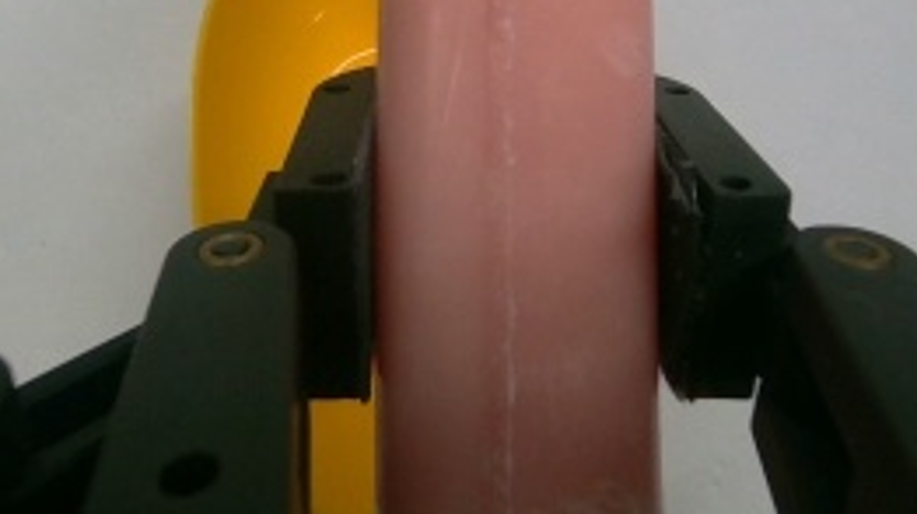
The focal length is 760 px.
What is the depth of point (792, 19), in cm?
20.1
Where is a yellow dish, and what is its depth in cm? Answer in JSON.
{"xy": [288, 33], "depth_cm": 15.2}
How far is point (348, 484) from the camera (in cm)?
12.8
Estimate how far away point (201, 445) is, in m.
0.051
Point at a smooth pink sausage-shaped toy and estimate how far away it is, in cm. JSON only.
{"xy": [516, 218], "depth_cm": 7.0}
